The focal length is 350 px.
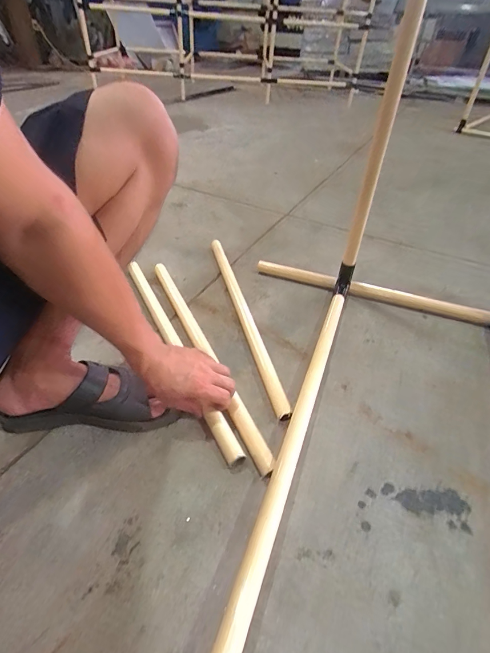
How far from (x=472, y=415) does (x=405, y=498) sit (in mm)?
218

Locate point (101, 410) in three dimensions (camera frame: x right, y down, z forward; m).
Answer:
(-0.221, 0.130, 0.532)

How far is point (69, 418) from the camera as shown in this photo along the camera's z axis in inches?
21.41

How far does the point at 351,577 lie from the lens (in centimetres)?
42.0

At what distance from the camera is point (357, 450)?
0.55m

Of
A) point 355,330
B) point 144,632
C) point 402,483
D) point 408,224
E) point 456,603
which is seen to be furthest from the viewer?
point 408,224

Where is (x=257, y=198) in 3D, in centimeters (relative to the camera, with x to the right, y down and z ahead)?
(4.7, -46.8, 126.5)

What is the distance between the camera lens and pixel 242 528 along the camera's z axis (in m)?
0.45

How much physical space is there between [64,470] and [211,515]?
0.22 metres

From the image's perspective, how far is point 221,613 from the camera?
39.0 centimetres

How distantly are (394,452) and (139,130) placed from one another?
0.58m

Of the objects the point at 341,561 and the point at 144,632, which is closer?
the point at 144,632

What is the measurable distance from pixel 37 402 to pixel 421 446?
595 mm

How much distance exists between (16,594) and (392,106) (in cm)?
107.8

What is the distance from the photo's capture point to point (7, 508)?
1.500 ft

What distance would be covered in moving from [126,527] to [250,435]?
0.20 m

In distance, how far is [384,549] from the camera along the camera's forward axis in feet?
1.46

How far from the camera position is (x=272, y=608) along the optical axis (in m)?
0.39

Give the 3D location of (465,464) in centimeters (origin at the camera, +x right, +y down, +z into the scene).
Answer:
(34.3, 21.5, 53.7)

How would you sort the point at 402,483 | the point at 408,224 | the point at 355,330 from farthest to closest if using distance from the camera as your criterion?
the point at 408,224 → the point at 355,330 → the point at 402,483

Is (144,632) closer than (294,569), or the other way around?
(144,632)

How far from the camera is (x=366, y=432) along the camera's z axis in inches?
22.47

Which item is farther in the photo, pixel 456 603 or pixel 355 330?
pixel 355 330
